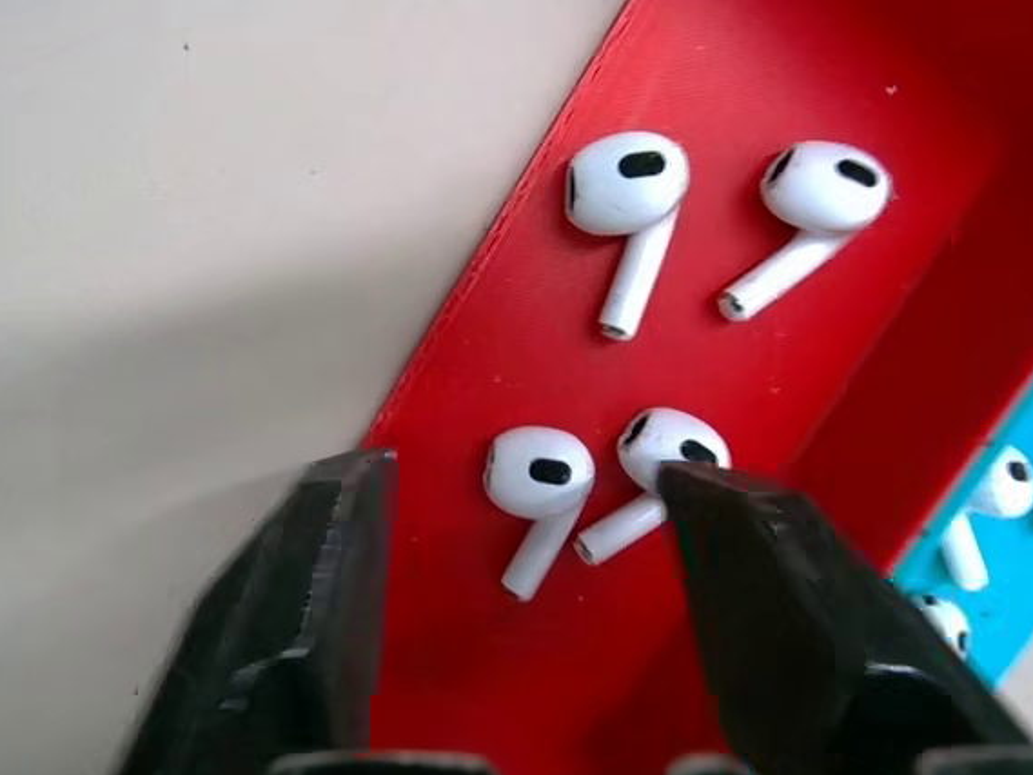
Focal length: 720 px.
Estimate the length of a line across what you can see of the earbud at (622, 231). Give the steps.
Actual size ≈ 1.7 cm
Edges: (566, 213), (666, 246)
Size in the image = √((666 − 566)² + (246 − 213)²) = 105 px
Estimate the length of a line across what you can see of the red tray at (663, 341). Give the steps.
Actual size ≈ 7.8 cm
Edges: (489, 235), (934, 506)
Size in the image = √((934 − 489)² + (506 − 235)²) = 521 px
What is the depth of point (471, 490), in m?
0.121
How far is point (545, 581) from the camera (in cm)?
12.8
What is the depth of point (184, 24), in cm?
10.0
